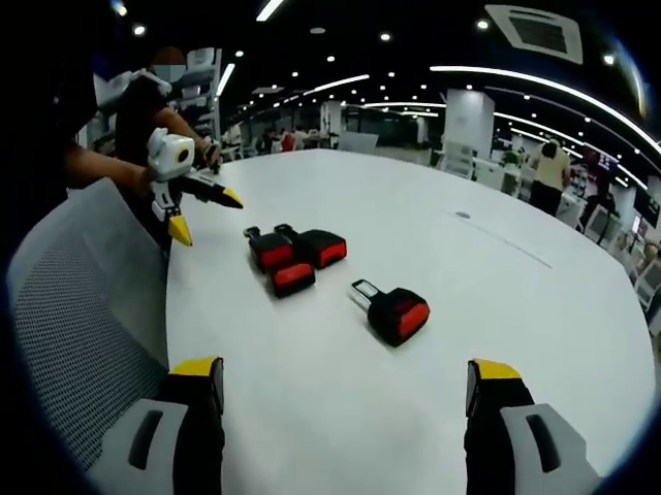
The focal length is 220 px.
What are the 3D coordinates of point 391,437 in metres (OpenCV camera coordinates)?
(0.041, 0.137, 0.119)

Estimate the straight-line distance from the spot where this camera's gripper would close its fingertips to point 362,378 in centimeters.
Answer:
6.2

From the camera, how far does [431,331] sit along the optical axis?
208 millimetres

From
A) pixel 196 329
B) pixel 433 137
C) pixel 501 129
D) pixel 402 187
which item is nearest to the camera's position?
pixel 196 329

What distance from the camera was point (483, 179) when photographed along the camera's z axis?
2624 millimetres

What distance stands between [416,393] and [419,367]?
0.090ft

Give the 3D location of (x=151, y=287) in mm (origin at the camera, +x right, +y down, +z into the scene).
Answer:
(-303, 51, 261)

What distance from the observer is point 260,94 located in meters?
4.891

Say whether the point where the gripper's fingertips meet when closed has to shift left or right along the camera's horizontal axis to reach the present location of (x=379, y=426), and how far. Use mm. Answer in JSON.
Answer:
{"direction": "right", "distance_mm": 29}

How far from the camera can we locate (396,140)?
17.590 feet

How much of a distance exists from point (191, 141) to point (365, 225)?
1.165ft

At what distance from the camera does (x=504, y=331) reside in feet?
0.638

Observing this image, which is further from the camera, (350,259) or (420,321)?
(350,259)

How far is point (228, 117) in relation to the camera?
4.863m

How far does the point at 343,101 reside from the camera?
537.6cm

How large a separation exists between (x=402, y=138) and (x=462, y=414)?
6462mm

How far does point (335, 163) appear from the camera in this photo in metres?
1.066

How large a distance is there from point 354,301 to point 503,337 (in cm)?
18.8

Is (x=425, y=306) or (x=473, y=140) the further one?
(x=473, y=140)

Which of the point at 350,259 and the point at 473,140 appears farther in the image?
the point at 473,140

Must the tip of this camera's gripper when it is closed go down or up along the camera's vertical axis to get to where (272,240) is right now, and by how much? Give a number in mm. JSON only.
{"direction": "up", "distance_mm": 83}

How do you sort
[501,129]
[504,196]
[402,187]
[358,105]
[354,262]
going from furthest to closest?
[358,105], [501,129], [504,196], [402,187], [354,262]

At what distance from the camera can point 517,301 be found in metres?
0.234

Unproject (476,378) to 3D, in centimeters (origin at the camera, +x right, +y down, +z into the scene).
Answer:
(6.6, 5.9, 7.6)

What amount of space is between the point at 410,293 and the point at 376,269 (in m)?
0.095

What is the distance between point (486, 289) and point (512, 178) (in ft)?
10.932

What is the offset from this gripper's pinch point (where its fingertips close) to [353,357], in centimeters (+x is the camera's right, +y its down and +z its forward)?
(1.1, 3.1, 6.0)
